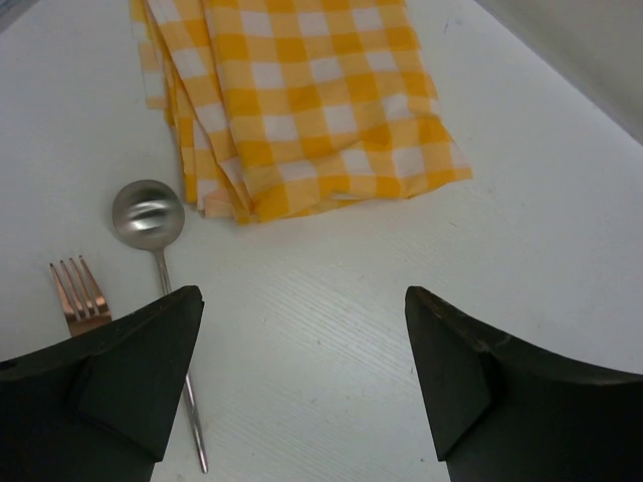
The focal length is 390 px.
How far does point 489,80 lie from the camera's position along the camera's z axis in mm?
438

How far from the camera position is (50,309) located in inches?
10.33

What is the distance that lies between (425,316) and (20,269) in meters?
0.273

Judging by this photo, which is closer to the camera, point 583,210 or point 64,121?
point 64,121

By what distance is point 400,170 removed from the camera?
32.9 cm

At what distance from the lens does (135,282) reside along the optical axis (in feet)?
0.929

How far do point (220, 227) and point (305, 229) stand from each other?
0.231 ft

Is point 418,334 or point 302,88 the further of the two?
point 302,88

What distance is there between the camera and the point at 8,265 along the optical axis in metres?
0.259

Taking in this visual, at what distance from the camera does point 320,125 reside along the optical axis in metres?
0.322

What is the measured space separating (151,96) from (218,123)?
0.059 m

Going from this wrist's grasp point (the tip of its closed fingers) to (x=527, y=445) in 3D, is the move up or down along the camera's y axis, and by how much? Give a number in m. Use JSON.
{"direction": "down", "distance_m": 0.018}

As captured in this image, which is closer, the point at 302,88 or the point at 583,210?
the point at 302,88

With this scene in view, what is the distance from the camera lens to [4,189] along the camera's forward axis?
26.7 centimetres

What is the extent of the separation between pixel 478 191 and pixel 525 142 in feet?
0.322

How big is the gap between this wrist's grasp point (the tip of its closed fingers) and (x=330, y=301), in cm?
18.3

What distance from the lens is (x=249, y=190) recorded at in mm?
287

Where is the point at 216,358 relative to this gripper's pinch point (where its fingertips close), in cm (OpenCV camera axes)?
(-7.4, 6.8, 14.3)

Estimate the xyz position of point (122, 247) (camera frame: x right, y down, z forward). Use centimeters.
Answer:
(-14.7, 0.1, 28.5)

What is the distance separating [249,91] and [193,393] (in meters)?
0.237

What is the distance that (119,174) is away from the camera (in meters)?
0.294

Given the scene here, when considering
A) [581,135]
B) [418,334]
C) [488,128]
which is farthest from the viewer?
[581,135]

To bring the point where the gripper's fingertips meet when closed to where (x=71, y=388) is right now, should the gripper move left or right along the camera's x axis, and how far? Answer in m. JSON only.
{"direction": "left", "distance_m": 0.040}

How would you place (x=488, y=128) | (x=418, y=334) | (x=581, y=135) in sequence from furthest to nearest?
(x=581, y=135) > (x=488, y=128) > (x=418, y=334)

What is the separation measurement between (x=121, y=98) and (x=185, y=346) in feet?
0.841

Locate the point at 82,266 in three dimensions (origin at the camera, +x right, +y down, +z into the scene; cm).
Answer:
(-16.9, 1.4, 27.3)

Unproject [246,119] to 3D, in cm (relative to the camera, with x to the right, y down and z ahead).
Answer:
(-6.1, -10.0, 31.0)
